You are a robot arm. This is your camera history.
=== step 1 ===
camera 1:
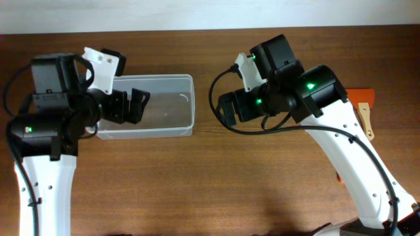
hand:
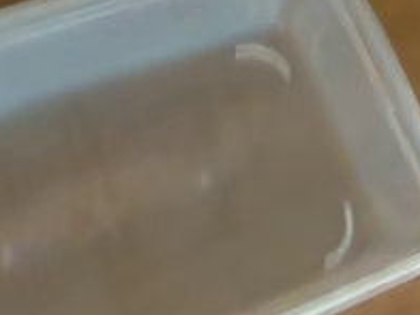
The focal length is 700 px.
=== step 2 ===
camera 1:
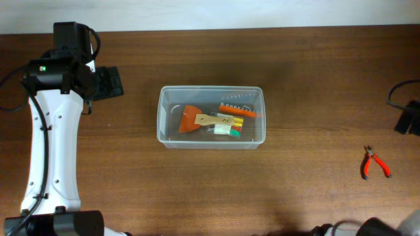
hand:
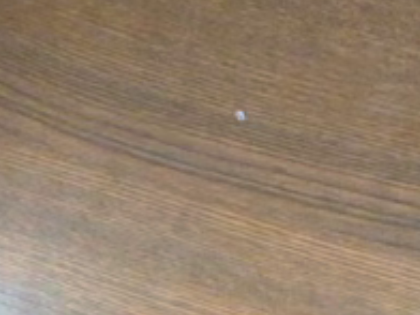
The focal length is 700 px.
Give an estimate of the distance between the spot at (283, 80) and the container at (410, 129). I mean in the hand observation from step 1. 0.123 meters
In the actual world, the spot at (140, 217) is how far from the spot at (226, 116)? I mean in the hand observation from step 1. 0.081 meters
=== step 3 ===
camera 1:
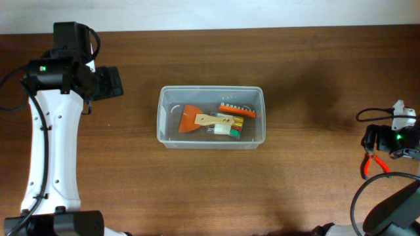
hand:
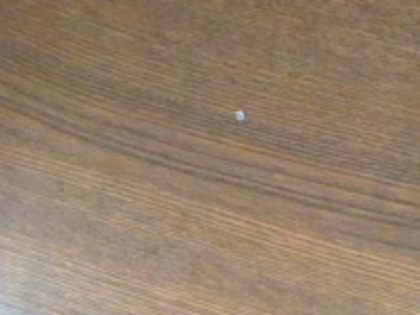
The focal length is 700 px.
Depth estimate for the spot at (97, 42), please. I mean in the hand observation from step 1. 0.387 meters
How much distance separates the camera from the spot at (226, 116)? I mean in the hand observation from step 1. 0.439 meters
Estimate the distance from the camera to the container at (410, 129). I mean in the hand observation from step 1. 0.340 meters
